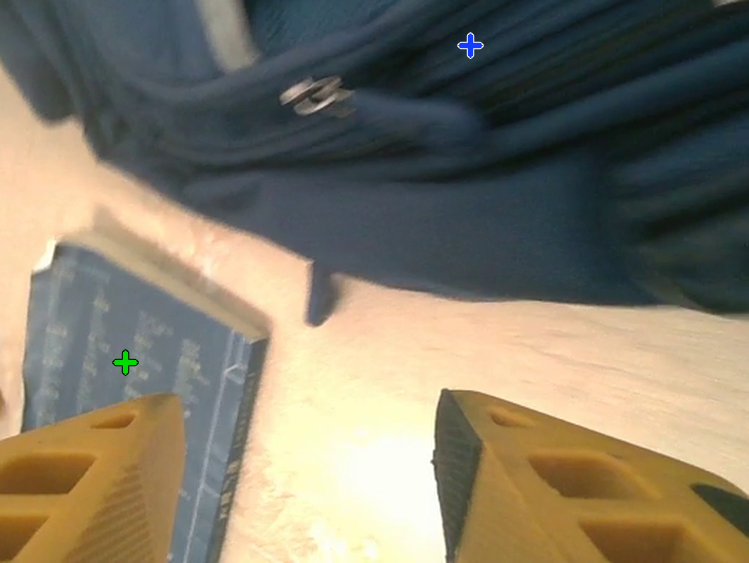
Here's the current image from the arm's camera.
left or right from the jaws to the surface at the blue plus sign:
Right.
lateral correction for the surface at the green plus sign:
Left.
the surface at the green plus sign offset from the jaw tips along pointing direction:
12.2 cm.
